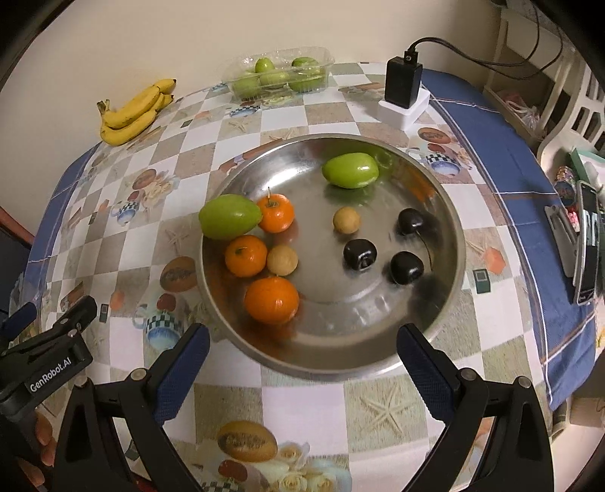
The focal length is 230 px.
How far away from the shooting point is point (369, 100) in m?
0.296

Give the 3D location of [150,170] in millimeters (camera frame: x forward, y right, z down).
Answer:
(296, -244, -144)

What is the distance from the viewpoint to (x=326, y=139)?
22.3 centimetres

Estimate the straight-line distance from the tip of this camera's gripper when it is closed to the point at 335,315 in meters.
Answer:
0.063

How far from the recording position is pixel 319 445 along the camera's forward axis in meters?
0.141

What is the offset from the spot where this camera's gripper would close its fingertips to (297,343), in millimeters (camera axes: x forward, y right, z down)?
(48, -5, 30)

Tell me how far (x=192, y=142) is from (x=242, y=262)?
0.818 feet

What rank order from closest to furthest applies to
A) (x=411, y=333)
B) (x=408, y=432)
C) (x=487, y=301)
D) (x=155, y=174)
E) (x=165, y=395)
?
(x=165, y=395)
(x=411, y=333)
(x=408, y=432)
(x=487, y=301)
(x=155, y=174)

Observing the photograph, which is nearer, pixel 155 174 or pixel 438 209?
pixel 438 209

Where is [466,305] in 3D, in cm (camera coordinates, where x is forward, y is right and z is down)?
(17.1, 15.0, 4.1)

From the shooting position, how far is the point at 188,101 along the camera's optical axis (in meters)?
0.380

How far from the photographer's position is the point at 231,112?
1.050ft

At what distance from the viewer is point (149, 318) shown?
7.94 inches

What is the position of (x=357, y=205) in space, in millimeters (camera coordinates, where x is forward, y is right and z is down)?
(222, 56, -55)

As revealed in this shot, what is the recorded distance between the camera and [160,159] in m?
0.302

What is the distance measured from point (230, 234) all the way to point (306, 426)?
0.169 m

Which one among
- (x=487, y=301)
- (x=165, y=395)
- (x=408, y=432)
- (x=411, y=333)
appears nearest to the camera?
(x=165, y=395)

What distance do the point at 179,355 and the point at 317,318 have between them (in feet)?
0.416

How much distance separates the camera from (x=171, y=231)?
0.794 feet

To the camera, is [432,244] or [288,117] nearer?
[432,244]

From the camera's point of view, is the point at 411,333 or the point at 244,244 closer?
the point at 411,333

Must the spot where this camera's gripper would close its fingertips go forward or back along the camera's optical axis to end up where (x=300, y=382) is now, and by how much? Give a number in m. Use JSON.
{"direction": "forward", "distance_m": 0.038}

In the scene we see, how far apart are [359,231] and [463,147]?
0.737ft

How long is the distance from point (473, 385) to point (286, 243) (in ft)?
0.609

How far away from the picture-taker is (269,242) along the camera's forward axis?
217 mm

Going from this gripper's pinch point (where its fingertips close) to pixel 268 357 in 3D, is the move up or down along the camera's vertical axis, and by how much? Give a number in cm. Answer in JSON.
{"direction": "down", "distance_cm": 3.0}

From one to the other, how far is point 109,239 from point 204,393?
26.6 cm
